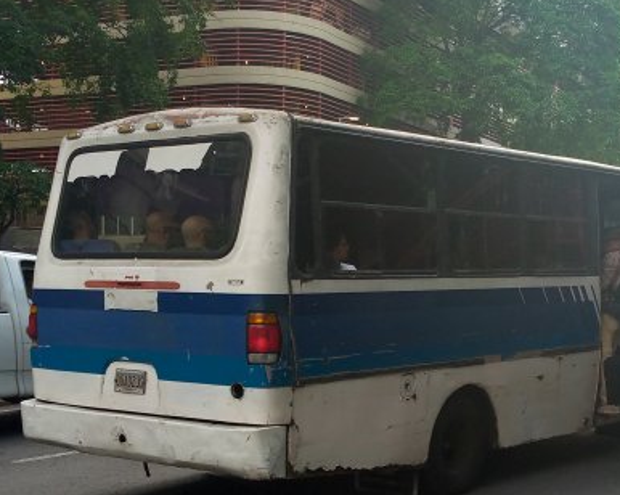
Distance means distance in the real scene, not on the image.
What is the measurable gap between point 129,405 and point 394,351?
5.96 ft

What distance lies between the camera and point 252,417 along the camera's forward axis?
21.1ft

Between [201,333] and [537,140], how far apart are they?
29503mm

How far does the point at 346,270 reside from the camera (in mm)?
6928

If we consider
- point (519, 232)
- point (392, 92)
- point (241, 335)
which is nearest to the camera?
point (241, 335)

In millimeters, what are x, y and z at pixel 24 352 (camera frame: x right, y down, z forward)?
(-2935, 1080, 10984)

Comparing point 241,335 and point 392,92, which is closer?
point 241,335

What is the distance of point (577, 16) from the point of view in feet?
119

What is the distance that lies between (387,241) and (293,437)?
1.59 m

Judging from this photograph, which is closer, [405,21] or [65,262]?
[65,262]

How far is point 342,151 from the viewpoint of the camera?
7010 millimetres

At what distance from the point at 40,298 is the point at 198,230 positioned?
1.52 meters

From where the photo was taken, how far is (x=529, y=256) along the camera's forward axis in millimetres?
8735

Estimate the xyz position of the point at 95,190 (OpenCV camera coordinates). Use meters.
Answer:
(-1.55, -0.41, 7.62)

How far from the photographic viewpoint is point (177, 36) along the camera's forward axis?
2696 centimetres

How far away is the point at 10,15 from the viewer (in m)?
24.0

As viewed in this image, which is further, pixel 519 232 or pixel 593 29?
pixel 593 29

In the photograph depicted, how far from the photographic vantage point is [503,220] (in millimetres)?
8441

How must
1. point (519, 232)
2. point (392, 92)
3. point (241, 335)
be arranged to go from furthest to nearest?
point (392, 92), point (519, 232), point (241, 335)

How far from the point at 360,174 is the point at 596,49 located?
31845mm

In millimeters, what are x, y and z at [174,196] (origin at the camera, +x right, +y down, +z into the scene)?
(-910, -341, 7071)

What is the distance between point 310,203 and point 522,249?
2603mm

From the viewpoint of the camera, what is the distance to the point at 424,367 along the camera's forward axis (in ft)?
24.7
